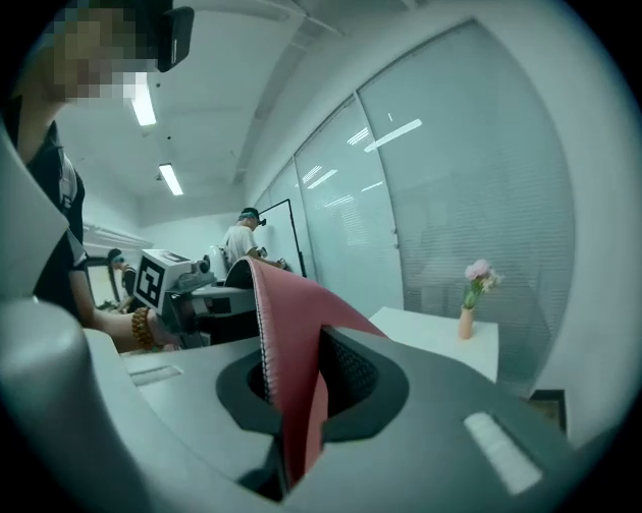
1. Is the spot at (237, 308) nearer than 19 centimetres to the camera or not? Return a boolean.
true
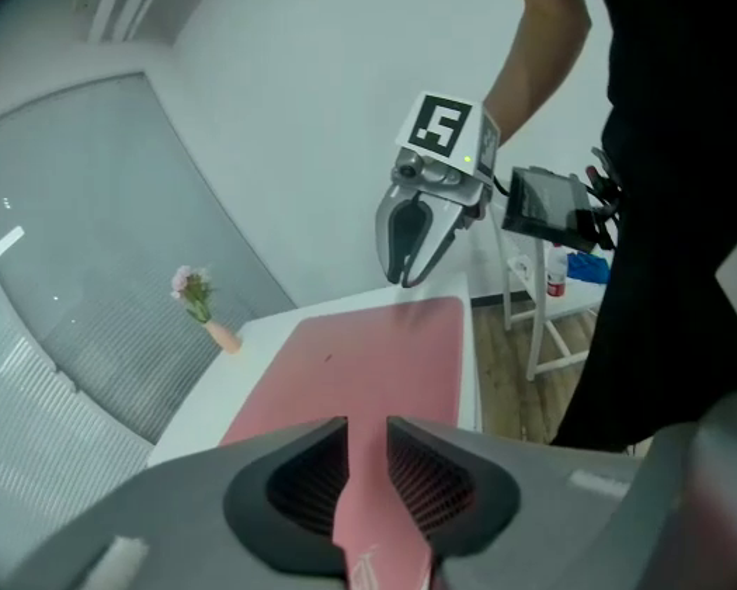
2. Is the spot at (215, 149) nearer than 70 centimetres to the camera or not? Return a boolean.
false
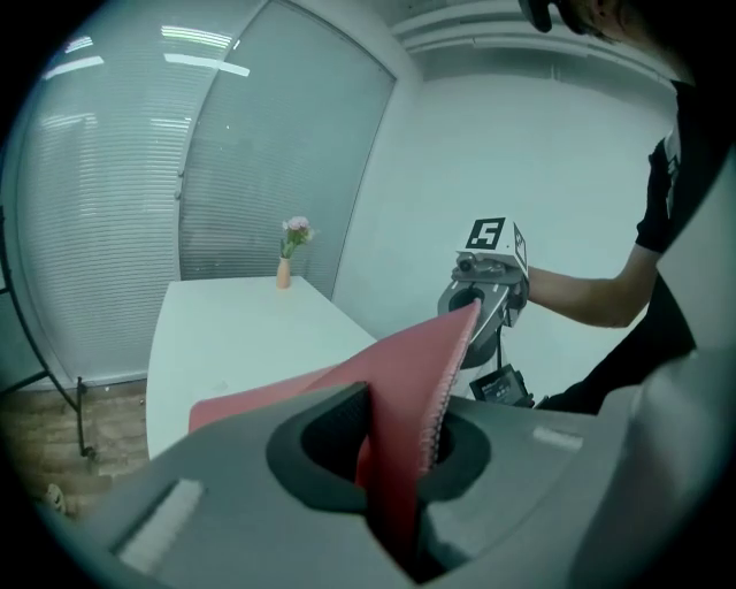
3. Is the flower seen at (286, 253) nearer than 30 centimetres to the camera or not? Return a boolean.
false
